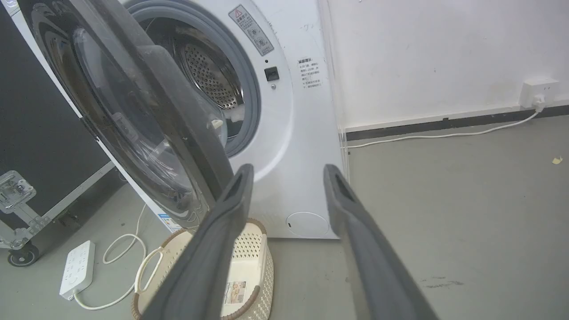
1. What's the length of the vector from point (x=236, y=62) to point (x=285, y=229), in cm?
44.3 cm
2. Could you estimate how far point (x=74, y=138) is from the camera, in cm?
100.9 cm
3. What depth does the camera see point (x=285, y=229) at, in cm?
61.1 cm
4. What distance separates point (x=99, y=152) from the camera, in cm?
112.1 cm
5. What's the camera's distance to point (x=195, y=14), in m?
0.347 m
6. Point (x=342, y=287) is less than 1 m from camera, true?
Yes
